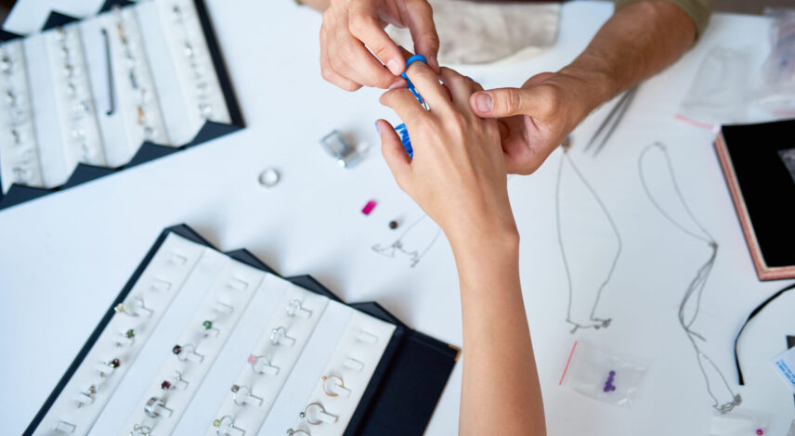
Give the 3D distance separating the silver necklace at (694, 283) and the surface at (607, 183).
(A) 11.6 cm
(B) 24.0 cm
A
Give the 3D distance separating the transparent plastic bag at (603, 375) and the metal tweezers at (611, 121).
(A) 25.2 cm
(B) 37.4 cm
A
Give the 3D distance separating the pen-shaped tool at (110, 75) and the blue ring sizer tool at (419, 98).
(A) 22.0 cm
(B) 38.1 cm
B
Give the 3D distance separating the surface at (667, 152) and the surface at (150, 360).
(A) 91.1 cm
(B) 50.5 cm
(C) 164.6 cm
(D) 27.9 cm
B
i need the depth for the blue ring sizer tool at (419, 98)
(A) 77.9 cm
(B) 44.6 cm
B
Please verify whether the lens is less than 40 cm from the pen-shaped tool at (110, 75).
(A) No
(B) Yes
A
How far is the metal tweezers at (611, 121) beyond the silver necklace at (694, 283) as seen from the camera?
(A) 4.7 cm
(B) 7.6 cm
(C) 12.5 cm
B
